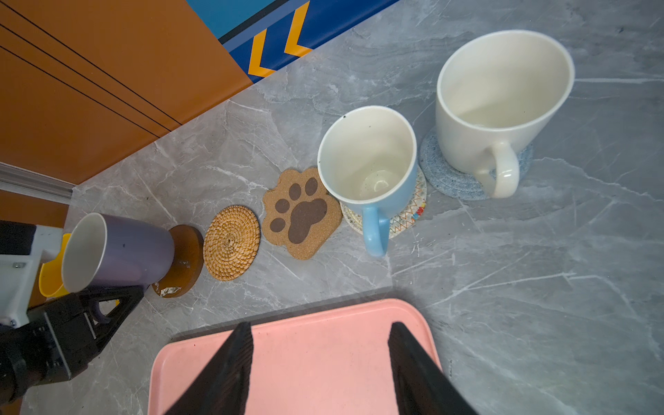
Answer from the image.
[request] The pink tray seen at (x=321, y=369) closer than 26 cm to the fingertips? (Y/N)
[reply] Y
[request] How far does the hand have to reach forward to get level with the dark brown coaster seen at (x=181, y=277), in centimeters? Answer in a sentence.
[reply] Projected onto the approach axis, the distance from the fingertips to the dark brown coaster seen at (x=181, y=277) comes to 21.5 cm.
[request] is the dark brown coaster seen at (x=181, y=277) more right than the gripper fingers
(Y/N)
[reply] N
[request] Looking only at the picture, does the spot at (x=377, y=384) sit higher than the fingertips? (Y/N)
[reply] N.
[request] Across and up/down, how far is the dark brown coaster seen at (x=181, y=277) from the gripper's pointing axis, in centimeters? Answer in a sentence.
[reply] Aligning the claw with the dark brown coaster seen at (x=181, y=277) in gripper coordinates takes 21.9 cm left and 17.6 cm down.
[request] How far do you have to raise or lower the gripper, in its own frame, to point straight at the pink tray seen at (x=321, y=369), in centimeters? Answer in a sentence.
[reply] The TCP, moving up or down in gripper coordinates to center on the pink tray seen at (x=321, y=369), needs to go 18.4 cm down.
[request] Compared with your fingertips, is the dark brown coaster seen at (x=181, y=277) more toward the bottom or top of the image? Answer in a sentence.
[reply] The dark brown coaster seen at (x=181, y=277) is closer to the top edge than the fingertips.
